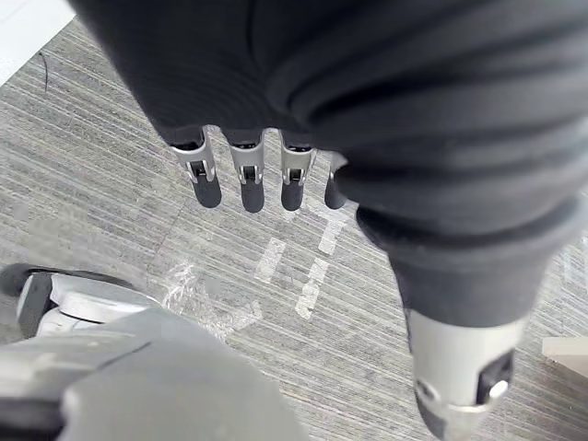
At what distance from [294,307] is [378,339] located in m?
0.215

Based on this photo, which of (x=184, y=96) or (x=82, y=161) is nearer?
(x=184, y=96)

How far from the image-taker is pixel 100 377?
4.89 inches

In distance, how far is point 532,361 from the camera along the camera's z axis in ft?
2.464

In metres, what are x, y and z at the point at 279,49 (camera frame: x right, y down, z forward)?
(-0.002, -0.028, 0.046)

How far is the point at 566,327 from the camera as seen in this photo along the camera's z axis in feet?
2.694

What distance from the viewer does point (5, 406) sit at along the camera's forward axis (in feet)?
0.330

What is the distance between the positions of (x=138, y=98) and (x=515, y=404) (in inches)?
40.37

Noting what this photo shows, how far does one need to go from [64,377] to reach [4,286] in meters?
0.505

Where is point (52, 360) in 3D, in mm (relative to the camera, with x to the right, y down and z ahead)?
(-108, 63, 125)

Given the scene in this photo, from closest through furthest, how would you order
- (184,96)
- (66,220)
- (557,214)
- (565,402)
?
1. (557,214)
2. (184,96)
3. (66,220)
4. (565,402)

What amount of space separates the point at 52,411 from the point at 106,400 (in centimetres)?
1.7

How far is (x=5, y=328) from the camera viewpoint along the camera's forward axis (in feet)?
1.452

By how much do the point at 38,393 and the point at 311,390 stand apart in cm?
54.0

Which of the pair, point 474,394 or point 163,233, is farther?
point 163,233

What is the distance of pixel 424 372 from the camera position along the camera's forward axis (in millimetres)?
70

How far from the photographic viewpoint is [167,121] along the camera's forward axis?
0.084 m

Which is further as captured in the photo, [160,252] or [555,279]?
[555,279]

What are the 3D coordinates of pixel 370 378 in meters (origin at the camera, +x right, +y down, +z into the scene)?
(0.167, 0.348, 0.597)

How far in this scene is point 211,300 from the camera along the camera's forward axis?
537mm

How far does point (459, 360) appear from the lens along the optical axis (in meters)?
0.062

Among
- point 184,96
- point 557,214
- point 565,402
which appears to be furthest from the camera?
point 565,402

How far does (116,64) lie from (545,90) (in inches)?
3.46
